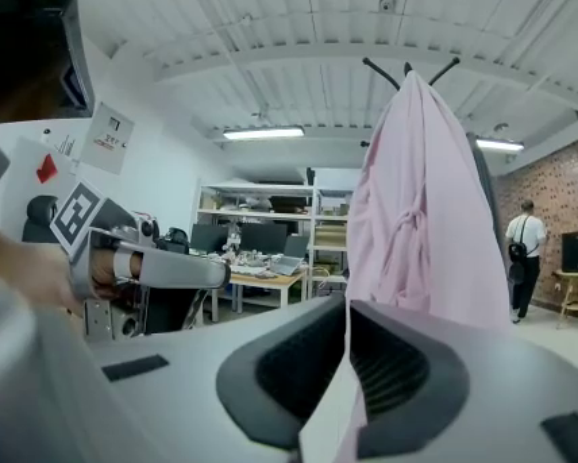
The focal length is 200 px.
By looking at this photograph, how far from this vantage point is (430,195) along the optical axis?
244mm

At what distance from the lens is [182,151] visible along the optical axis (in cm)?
287.9

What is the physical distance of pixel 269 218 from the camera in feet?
9.82

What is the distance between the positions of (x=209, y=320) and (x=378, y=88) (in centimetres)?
349.0

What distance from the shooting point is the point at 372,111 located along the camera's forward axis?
2.26 m

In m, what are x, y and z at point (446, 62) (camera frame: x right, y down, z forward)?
(1.307, -1.470, 1.040)

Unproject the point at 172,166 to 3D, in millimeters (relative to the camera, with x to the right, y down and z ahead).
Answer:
(-1679, -842, 2719)

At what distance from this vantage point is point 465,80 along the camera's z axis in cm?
122.5

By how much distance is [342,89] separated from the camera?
1.96 m

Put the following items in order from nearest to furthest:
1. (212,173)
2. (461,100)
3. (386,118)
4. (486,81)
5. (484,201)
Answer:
(484,201)
(386,118)
(486,81)
(461,100)
(212,173)

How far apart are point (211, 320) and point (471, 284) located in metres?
2.89

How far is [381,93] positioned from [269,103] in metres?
1.50

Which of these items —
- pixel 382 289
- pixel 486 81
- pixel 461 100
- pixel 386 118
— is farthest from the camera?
pixel 461 100

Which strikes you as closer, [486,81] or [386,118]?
[386,118]

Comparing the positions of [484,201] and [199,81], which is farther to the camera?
[199,81]

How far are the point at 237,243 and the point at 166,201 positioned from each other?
44.31 inches

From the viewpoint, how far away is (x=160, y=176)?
8.250 feet

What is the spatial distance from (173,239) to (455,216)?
2547 mm

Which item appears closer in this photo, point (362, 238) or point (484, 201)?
point (484, 201)

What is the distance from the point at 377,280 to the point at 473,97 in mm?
2755

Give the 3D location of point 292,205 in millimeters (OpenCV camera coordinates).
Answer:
(61, -535, 4309)

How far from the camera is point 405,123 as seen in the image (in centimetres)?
28.5

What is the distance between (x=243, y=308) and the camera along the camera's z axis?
117.01 inches
